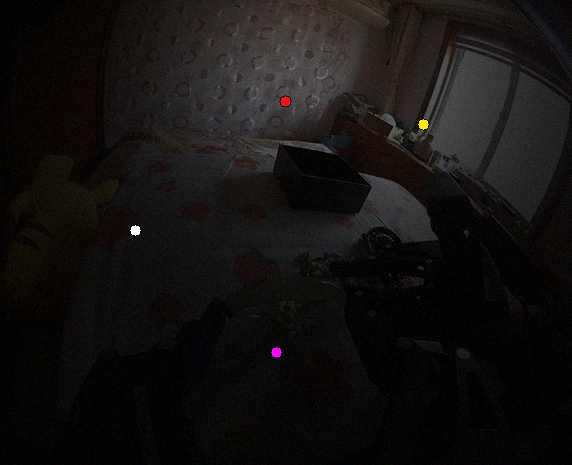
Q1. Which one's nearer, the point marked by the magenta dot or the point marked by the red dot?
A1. the point marked by the magenta dot

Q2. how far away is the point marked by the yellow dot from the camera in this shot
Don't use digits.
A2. one hundred fifty-seven centimetres

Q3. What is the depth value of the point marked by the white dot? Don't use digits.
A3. twenty-one centimetres

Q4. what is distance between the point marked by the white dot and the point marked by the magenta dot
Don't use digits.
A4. twenty centimetres

